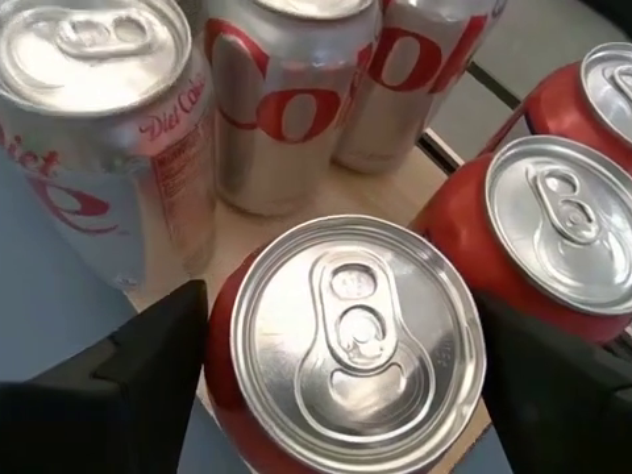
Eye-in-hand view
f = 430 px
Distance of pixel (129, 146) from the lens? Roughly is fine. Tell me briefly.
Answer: 11 cm from the camera.
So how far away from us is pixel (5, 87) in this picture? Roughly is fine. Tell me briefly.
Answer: 10 cm or so.
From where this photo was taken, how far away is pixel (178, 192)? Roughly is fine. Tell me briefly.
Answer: About 14 cm.
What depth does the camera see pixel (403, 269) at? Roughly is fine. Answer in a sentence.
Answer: The depth is 9 cm.
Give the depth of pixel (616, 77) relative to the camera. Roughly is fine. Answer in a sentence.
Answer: I'd estimate 14 cm.
